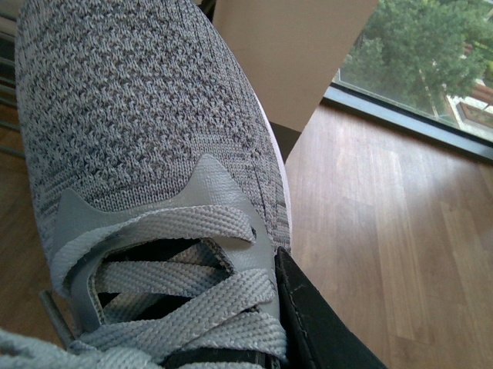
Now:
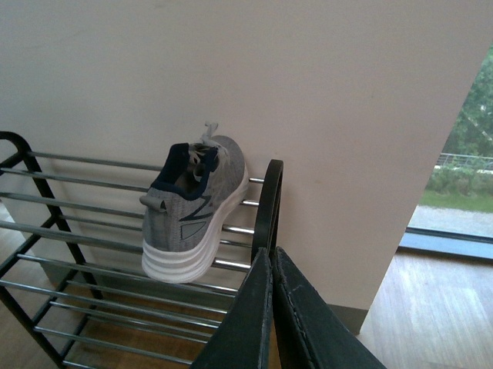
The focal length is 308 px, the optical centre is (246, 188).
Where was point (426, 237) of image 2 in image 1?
hidden
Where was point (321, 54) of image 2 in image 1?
out of view
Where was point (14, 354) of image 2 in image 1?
out of view
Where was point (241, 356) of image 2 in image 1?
on the gripper
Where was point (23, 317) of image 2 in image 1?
out of view
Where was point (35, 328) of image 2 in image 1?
out of view
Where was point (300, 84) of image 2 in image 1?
out of view
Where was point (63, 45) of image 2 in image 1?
out of view
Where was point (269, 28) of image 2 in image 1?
out of view
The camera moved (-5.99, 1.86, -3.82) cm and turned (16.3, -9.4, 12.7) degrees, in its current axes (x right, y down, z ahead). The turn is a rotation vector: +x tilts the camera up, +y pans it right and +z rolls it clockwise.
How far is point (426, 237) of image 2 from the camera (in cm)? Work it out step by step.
In image 1: hidden, so can't triangulate
Depth by eye ≈ 107.7 cm
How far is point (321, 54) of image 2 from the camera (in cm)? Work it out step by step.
In image 1: out of view, so can't triangulate
Depth by eye ≈ 38.0 cm
